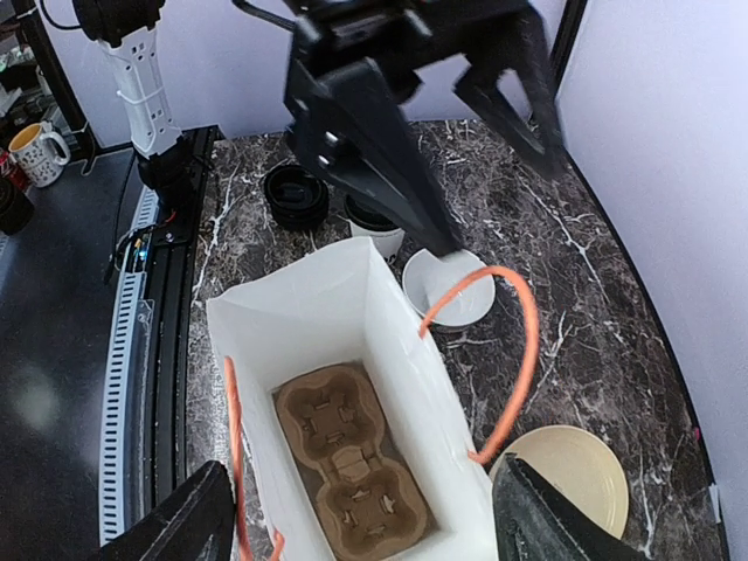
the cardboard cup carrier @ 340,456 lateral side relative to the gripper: left
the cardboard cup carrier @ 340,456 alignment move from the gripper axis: left: 2.5cm, down: 25.6cm
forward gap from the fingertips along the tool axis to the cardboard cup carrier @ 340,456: 22.1cm
